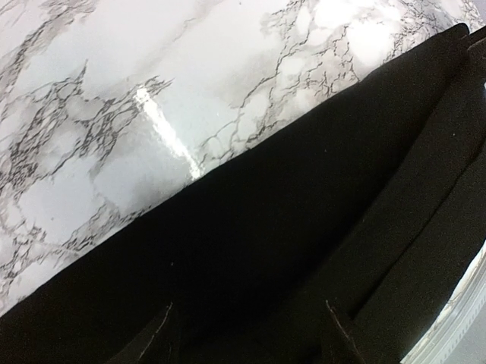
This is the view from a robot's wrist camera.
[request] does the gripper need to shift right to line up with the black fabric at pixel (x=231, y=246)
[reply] Nope
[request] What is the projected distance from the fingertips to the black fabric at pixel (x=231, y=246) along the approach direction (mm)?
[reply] About 61 millimetres.
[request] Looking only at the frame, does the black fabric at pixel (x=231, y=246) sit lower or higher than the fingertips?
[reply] Higher.
